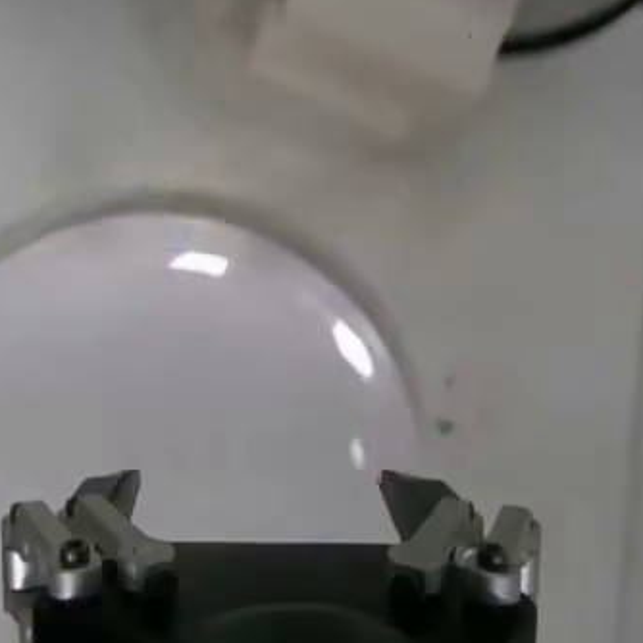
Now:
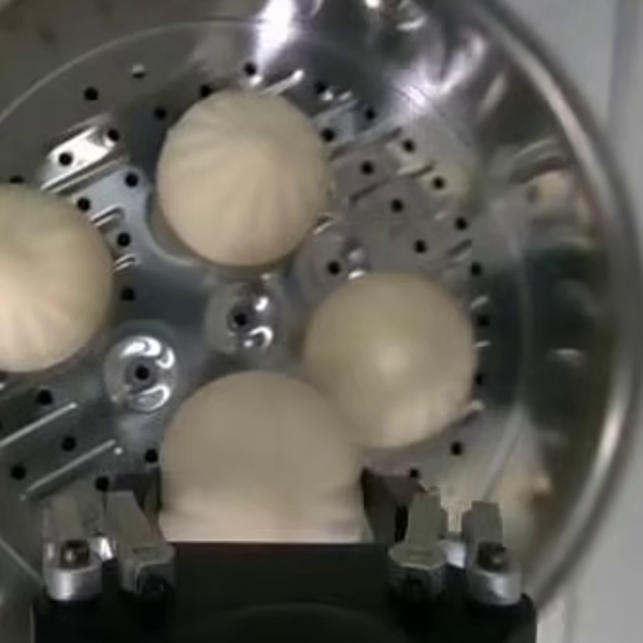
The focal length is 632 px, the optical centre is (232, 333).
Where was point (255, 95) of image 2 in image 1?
out of view
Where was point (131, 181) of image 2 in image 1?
out of view
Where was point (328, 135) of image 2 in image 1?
out of view
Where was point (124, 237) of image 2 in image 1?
out of view
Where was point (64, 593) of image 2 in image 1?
on the gripper
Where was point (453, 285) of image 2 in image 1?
out of view
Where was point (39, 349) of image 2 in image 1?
out of view
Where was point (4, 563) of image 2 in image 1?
out of view
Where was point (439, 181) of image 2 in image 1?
out of view
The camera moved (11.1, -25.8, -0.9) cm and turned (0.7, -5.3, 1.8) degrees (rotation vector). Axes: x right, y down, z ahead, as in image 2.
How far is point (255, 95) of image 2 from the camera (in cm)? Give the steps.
Match in image 1: out of view, so can't triangulate
Estimated depth: about 26.4 cm
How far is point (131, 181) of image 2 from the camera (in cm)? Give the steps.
Match in image 1: out of view, so can't triangulate
Estimated depth: about 29.0 cm
